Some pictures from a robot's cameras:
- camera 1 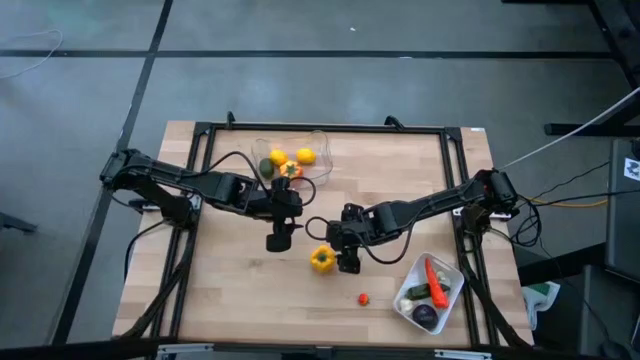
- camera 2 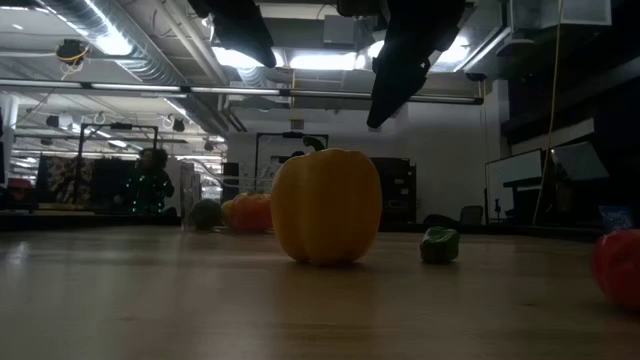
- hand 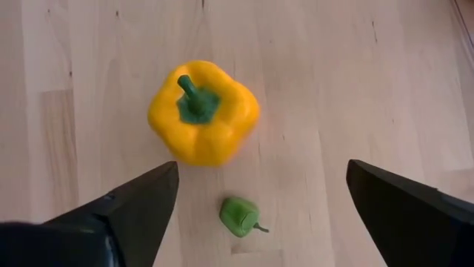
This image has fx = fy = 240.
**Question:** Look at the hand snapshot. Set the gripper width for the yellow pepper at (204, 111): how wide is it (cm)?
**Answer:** About 6.4 cm.

